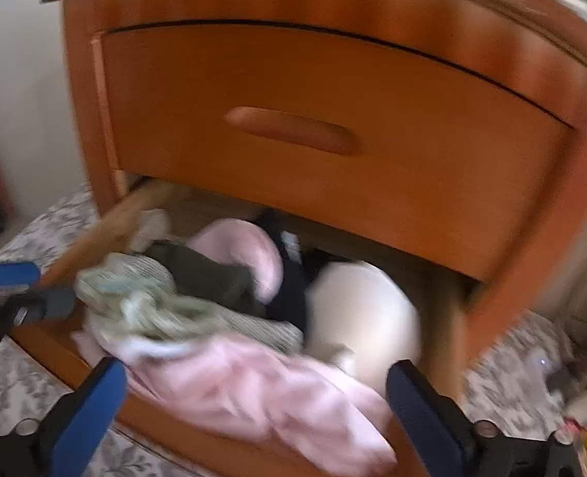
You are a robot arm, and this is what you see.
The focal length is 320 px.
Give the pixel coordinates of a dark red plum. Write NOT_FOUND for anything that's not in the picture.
NOT_FOUND
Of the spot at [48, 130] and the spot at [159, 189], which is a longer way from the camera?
The spot at [48, 130] is further away.
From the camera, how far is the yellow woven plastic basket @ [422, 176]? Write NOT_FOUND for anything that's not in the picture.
NOT_FOUND
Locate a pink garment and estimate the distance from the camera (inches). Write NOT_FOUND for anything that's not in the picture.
[263, 399], 6.0 in
